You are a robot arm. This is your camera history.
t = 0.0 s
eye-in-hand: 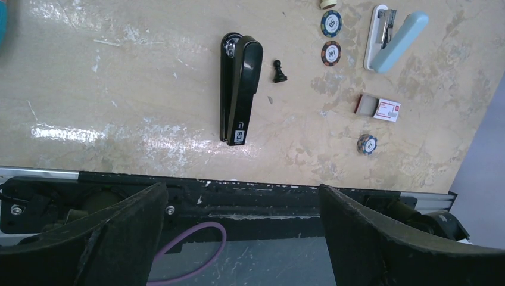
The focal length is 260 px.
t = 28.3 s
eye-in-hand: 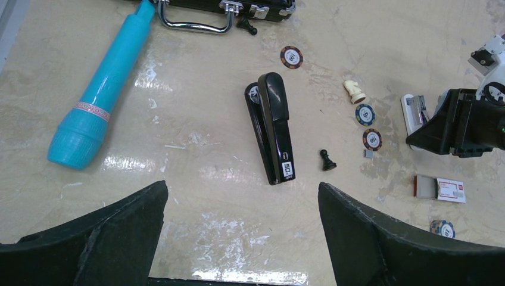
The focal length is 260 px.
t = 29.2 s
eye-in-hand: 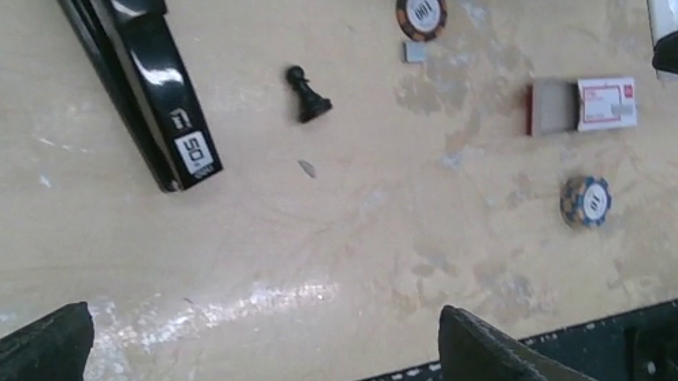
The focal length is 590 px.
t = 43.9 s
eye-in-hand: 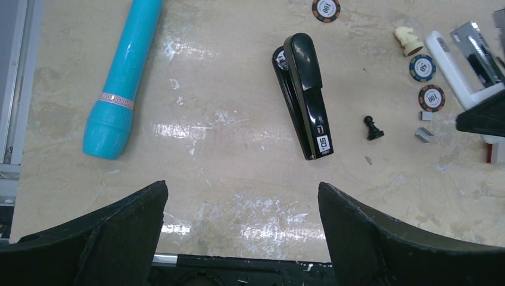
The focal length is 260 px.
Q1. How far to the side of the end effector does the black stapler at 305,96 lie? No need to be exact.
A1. 6 cm right.

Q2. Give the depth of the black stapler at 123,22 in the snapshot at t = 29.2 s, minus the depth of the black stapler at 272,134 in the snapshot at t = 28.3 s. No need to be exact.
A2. -9 cm.

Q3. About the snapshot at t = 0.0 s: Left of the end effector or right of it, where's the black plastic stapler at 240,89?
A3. Left.

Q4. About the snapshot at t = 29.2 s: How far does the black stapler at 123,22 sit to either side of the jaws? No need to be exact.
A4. 6 cm left.

